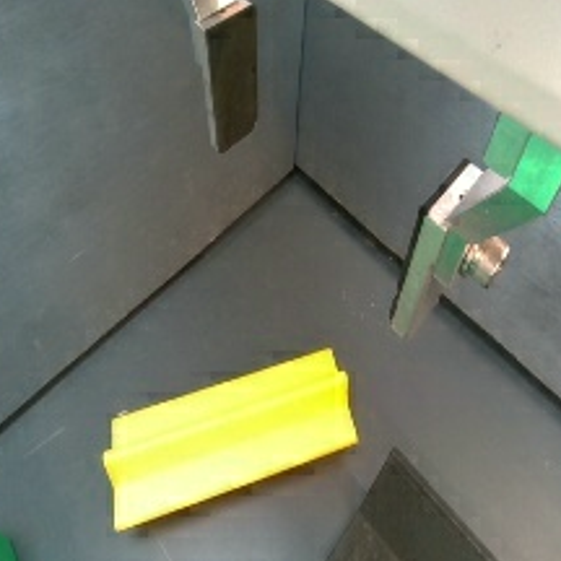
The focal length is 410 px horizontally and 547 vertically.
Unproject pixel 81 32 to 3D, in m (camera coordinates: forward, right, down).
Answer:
(0.311, -0.151, -0.141)

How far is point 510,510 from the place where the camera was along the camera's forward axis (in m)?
0.26

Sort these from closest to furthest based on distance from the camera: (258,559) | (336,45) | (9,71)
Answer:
(258,559), (9,71), (336,45)

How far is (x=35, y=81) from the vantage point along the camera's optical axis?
0.972 ft

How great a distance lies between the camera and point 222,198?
373mm

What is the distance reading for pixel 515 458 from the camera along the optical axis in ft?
0.92

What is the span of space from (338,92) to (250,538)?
0.983 ft

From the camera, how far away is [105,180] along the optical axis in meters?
0.32

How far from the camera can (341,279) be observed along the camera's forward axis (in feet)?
1.17

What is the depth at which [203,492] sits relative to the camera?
0.24 m

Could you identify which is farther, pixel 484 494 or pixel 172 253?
pixel 172 253

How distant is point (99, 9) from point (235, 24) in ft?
0.74

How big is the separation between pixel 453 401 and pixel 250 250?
19.3 cm

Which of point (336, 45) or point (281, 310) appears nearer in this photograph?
point (281, 310)

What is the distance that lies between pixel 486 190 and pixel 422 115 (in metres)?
0.27

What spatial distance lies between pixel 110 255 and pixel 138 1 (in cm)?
15.6

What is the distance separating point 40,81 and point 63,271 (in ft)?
0.34

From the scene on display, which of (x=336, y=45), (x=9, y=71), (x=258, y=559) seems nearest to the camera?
(x=258, y=559)

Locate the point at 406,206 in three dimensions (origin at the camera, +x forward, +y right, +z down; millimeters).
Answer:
(353, 110, -48)

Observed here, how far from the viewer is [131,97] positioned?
12.97 inches

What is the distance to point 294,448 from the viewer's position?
25.1cm

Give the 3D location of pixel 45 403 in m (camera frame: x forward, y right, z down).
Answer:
(0.305, -0.177, 0.070)
